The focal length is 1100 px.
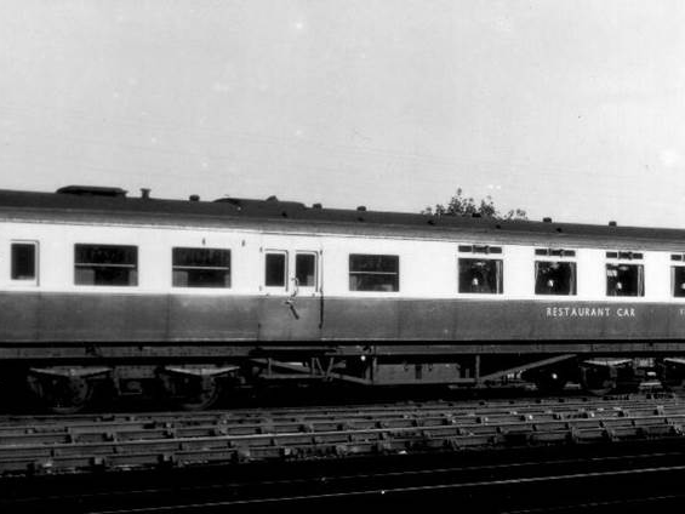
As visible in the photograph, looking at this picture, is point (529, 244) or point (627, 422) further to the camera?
point (529, 244)

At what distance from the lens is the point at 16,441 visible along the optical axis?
13854 millimetres

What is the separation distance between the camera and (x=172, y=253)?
18.0 meters

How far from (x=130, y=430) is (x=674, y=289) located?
41.4 feet

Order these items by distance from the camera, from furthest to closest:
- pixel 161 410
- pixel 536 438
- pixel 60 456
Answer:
pixel 161 410 → pixel 536 438 → pixel 60 456

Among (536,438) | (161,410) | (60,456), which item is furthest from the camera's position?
(161,410)

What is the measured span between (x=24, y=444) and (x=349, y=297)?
279 inches

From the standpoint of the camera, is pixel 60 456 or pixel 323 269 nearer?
pixel 60 456

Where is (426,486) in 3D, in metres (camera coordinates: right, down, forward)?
(0.90, 2.47, 11.82)

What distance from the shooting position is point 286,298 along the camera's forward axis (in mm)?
18770

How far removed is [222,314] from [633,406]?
7.29 metres

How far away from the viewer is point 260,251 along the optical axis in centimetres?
1865

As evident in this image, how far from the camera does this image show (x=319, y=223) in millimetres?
19143

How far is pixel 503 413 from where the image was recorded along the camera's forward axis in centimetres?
1758

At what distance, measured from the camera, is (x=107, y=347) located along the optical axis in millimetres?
17579

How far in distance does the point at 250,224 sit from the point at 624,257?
7979 millimetres

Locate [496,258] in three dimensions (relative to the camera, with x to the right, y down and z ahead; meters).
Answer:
(2.89, 0.03, 20.61)

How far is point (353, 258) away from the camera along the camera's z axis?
1941cm

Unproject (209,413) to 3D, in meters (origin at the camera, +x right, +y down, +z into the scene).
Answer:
(-2.09, 2.46, 17.21)

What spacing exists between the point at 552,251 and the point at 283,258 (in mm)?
5574

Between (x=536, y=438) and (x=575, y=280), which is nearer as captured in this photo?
(x=536, y=438)

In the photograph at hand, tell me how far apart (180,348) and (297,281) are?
235 cm

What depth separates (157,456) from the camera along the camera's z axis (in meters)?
13.2
